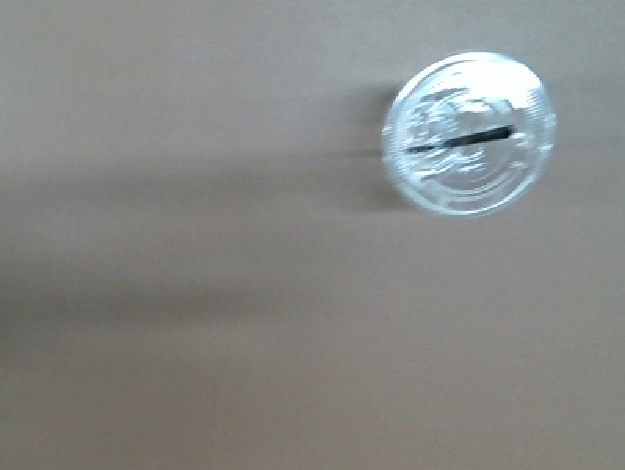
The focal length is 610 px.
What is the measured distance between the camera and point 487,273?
54.1 centimetres

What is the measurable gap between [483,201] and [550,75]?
172 millimetres

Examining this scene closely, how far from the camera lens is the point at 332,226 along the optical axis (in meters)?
0.534

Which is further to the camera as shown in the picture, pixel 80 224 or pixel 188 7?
pixel 80 224

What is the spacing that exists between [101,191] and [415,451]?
38.2cm

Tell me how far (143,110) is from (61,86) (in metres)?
0.074

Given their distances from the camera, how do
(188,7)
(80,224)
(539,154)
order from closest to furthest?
(539,154) → (188,7) → (80,224)

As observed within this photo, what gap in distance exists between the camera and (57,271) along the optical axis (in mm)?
546

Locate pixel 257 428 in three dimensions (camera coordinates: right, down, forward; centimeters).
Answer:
(-5.3, 18.9, 57.5)

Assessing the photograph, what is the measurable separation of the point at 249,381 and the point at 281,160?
0.209 meters

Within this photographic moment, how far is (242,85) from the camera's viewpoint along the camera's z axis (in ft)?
1.678

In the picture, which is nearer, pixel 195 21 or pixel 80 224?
pixel 195 21

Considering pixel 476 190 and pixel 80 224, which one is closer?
pixel 476 190

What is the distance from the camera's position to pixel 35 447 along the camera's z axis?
58.5 centimetres

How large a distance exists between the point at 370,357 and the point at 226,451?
17.3 centimetres

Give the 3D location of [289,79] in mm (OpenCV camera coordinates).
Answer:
(-21, -127, 510)

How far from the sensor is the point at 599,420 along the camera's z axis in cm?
56.8

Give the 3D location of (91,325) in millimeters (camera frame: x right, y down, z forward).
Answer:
(-211, 86, 557)

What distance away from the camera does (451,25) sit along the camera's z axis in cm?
50.1

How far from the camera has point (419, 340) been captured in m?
0.554

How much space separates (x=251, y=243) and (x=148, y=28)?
198 millimetres

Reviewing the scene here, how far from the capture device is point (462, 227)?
533mm

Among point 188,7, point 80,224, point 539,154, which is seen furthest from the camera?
point 80,224
